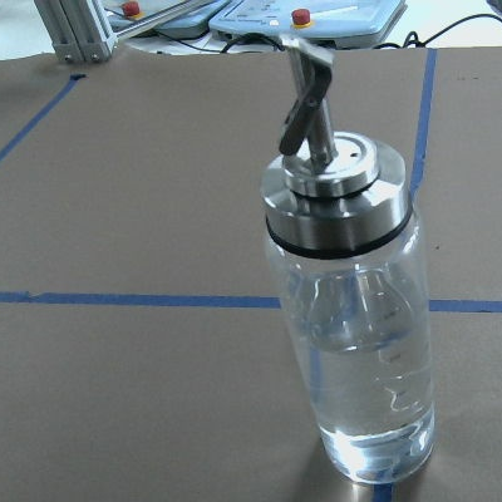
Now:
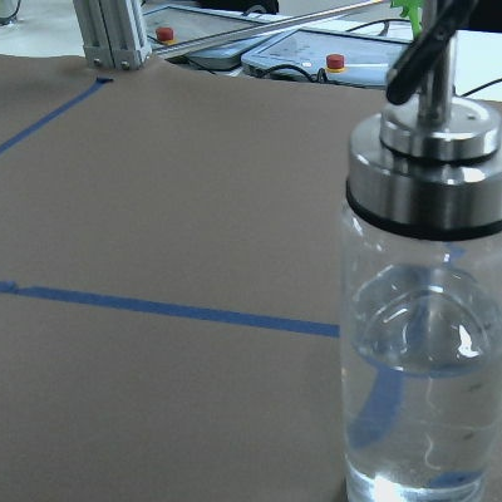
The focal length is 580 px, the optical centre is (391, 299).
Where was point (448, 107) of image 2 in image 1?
[333, 146]
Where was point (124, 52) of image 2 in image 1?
[92, 45]
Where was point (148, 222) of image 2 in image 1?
[136, 219]
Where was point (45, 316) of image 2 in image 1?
[59, 319]
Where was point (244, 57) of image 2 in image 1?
[211, 22]
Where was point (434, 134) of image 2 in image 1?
[324, 178]
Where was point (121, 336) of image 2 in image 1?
[125, 329]
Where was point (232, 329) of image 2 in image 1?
[220, 311]
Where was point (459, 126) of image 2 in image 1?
[345, 163]
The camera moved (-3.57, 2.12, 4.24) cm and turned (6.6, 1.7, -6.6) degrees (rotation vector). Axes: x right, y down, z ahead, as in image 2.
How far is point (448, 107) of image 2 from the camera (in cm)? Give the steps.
In image 1: (333, 146)
Lens distortion: small
Corrected for the turn = (333, 146) rotated by (-6.6, -1.7, 6.6) degrees = (331, 209)
Shift in x = 331 - 448 = -117 px
Pixels from centre = 331 - 391 = -60 px
Depth = (focal length × move right - pixels from centre × move ahead) / shift = (580 × (-3.57) - (-60) × 4.24) / (-117) = (-2070.6 - (-254.4)) / (-117) = -1816.2 / (-117) = 15.5 cm
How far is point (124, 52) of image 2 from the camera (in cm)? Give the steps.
In image 1: (92, 45)
Lens distortion: small
Corrected for the turn = (92, 45) rotated by (-6.6, -1.7, 6.6) degrees = (111, 86)
Shift in y = 86 - 52 = 34 px
Pixels from centre = 86 - 299 = -213 px
Depth = (focal length × move down - pixels from centre × move ahead) / shift = (580 × 2.12 - (-213) × 4.24) / 34 = (1229.6 - (-903.12)) / 34 = 2132.72 / 34 = 62.7 cm
